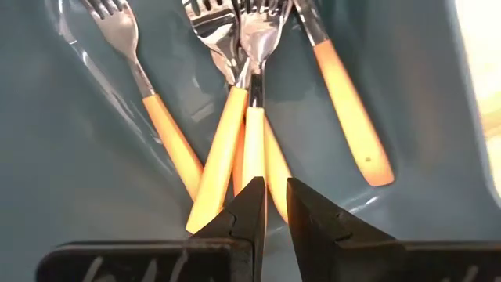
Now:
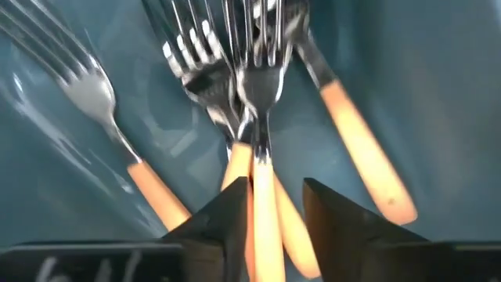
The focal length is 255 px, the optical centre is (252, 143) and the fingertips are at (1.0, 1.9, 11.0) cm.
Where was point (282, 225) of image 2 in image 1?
[267, 165]
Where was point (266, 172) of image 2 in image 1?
[257, 115]
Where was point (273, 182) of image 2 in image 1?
[262, 125]
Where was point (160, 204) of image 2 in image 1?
[166, 135]
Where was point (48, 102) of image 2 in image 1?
[83, 30]
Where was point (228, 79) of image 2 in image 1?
[233, 29]
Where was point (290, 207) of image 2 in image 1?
[274, 151]
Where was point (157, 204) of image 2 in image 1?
[164, 135]
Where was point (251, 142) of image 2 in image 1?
[248, 88]
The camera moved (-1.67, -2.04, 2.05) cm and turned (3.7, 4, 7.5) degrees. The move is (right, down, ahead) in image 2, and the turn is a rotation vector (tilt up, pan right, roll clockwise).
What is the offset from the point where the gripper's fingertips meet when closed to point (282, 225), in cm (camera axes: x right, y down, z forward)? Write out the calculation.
Same point in image 1: (267, 165)
Lens distortion: small
With the camera's turn undone = (267, 165) rotated by (-3.7, -4, -7.5) degrees = (253, 181)
Parallax in y = 181 - 225 = -44 px
Pixels from centre = 181 - 143 = 38 px
Depth = (focal length × move down - pixels from centre × move ahead) / parallax = (255 × (-2.04) - 38 × 2.05) / (-44) = (-520.2 - 77.9) / (-44) = -598.1 / (-44) = 13.6 cm
Right of the camera = (x - centre x) × depth / focal length = (282 - 252) × 13.6 / 255 = 1.6 cm
Down from the camera = (y - centre y) × depth / focal length = (225 - 143) × 13.6 / 255 = 4.4 cm
From the fingertips = (right, down, depth) - fingertips = (1.6, 4.4, 13.6) - (1.0, 1.9, 11.0) = (0.6, 2.5, 2.6) cm
Would the fingertips close on that exact spot? no
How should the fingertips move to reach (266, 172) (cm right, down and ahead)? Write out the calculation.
Same point in image 1: (257, 115)
Lens distortion: small
With the camera's turn undone = (257, 115) rotated by (-3.7, -4, -7.5) degrees = (237, 132)
Parallax in y = 132 - 172 = -40 px
Pixels from centre = 132 - 143 = -11 px
Depth = (focal length × move down - pixels from centre × move ahead) / parallax = (255 × (-2.04) - (-11) × 2.05) / (-40) = (-520.2 - (-22.55)) / (-40) = -497.65 / (-40) = 12.4 cm
Right of the camera = (x - centre x) × depth / focal length = (266 - 252) × 12.4 / 255 = 0.7 cm
Down from the camera = (y - centre y) × depth / focal length = (172 - 143) × 12.4 / 255 = 1.4 cm
From the fingertips = (right, down, depth) - fingertips = (0.7, 1.4, 12.4) - (1.0, 1.9, 11.0) = (-0.3, -0.5, 1.4) cm
Would the fingertips close on that exact spot? no
